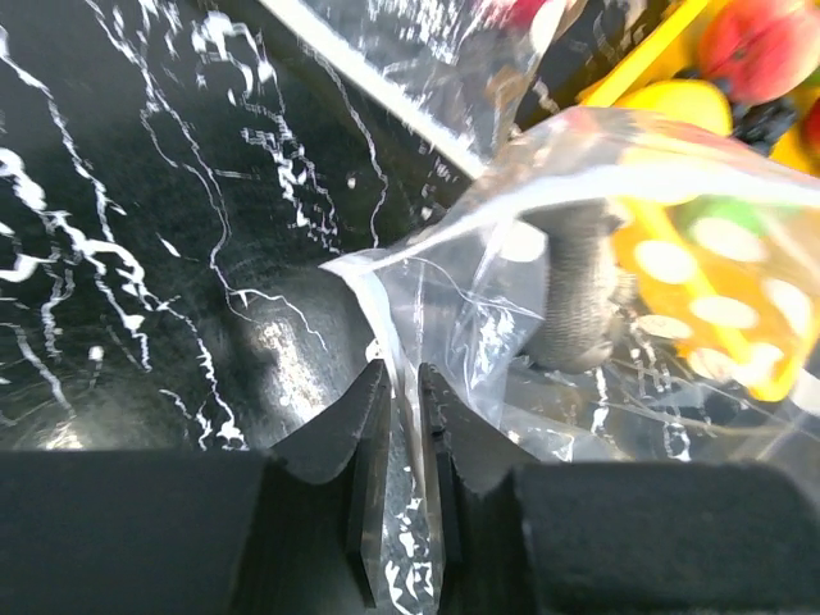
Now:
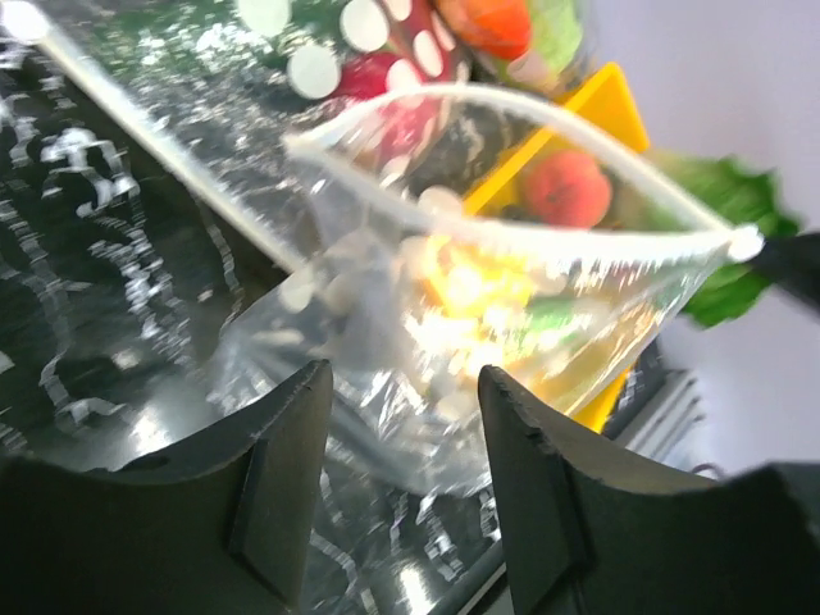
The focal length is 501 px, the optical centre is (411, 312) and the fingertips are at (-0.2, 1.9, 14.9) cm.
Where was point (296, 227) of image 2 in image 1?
[453, 109]
